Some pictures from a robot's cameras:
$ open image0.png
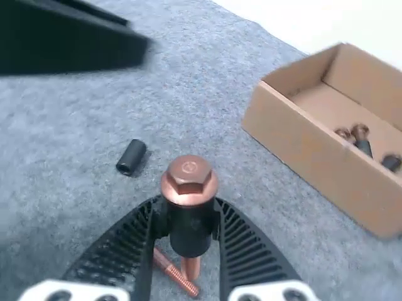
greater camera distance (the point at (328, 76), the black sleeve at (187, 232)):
point at (328, 76)
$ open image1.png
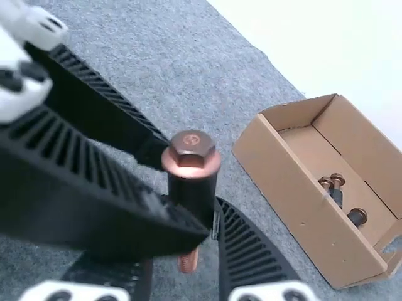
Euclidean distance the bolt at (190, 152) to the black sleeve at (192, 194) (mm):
19
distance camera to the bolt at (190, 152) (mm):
99
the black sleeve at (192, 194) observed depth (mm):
109
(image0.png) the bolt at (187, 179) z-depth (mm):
106
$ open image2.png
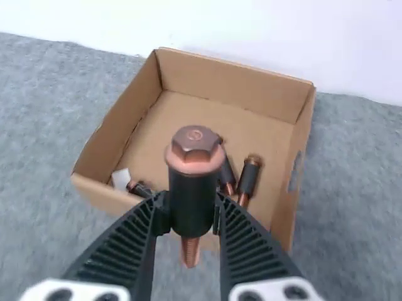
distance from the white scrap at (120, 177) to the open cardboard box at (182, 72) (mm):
149
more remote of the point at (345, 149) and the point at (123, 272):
point at (345, 149)
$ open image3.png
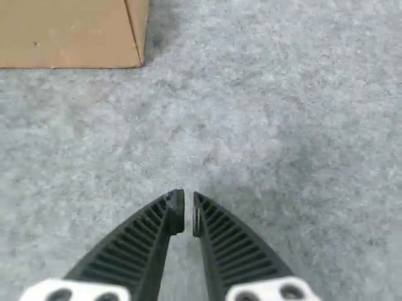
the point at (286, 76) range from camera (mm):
218
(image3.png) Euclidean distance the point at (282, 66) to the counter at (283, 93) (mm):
26
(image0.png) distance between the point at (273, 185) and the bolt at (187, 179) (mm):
202
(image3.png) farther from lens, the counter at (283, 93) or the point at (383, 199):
counter at (283, 93)
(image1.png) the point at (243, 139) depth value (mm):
329
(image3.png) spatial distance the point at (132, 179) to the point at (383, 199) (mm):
159
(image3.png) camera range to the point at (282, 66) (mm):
222
